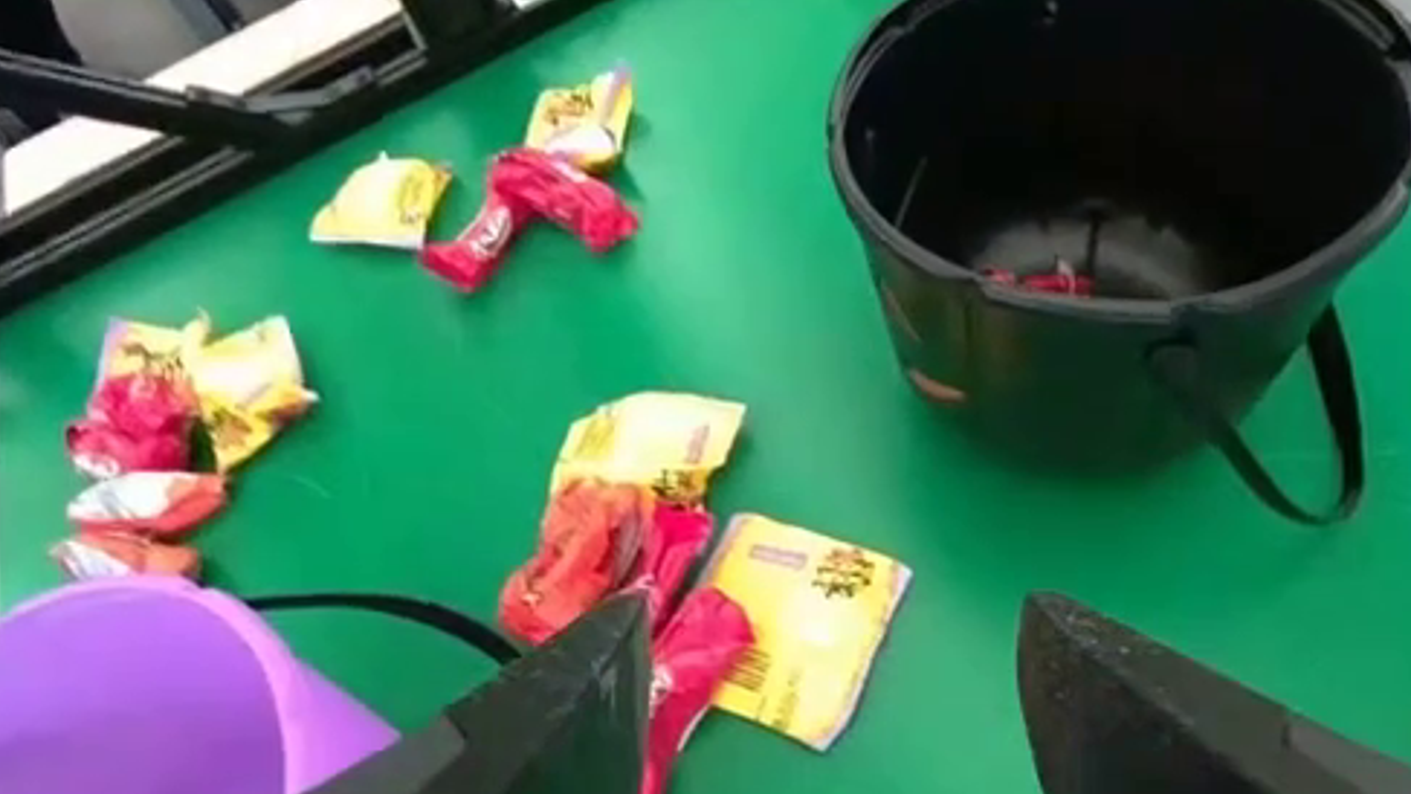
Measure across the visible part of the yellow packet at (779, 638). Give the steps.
Actual size ≈ 7.6 cm
Edges: (746, 716), (823, 537)
Apparent size = √((823 − 746)² + (716 − 537)²) = 195 px
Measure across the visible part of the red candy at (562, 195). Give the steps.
Actual size ≈ 8.6 cm
Edges: (498, 156), (630, 236)
Apparent size = √((630 − 498)² + (236 − 156)²) = 154 px
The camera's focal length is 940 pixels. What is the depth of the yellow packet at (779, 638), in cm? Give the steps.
Depth = focal length × actual size / apparent size = 940 × 7.6 / 195 = 36.6 cm
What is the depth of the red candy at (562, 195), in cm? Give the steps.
Depth = focal length × actual size / apparent size = 940 × 8.6 / 154 = 52.5 cm
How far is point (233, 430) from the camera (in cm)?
47.6
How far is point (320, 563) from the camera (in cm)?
43.9
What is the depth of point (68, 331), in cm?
56.7
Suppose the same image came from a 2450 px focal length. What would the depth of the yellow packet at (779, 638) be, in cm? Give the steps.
Depth = focal length × actual size / apparent size = 2450 × 7.6 / 195 = 95.5 cm
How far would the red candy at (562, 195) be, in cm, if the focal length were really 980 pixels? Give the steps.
Depth = focal length × actual size / apparent size = 980 × 8.6 / 154 = 54.7 cm
